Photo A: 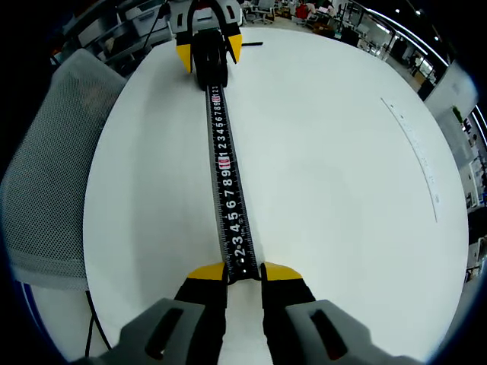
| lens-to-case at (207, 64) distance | 16.0 cm |
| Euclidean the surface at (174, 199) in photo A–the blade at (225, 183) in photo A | 5.5 cm |
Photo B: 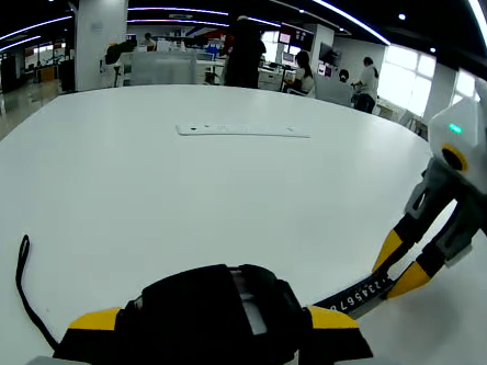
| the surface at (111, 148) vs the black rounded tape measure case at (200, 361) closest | the black rounded tape measure case at (200, 361) |
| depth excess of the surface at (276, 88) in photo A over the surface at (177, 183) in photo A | 5.3 cm |
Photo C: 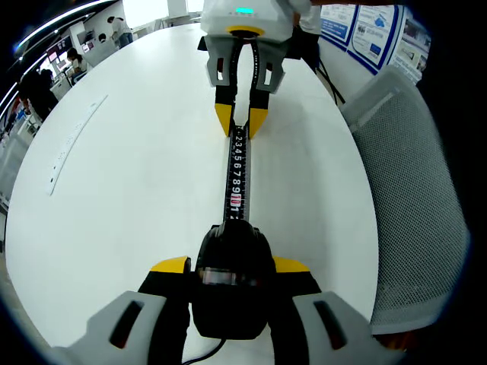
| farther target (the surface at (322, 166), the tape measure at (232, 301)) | the surface at (322, 166) |
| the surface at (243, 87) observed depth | 27.1 cm |
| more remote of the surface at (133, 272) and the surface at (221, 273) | the surface at (133, 272) |
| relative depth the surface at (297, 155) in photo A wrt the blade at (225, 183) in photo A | 2.7 cm |
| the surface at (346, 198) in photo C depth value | 17.8 cm |
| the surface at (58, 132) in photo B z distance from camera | 35.9 cm |
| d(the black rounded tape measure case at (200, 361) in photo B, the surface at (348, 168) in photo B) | 42.5 cm |
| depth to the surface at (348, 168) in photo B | 41.5 cm |
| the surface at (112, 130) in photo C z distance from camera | 21.3 cm |
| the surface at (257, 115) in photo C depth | 17.7 cm |
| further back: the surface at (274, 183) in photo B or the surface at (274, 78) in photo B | the surface at (274, 78) in photo B |
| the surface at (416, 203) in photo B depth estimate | 18.5 cm |
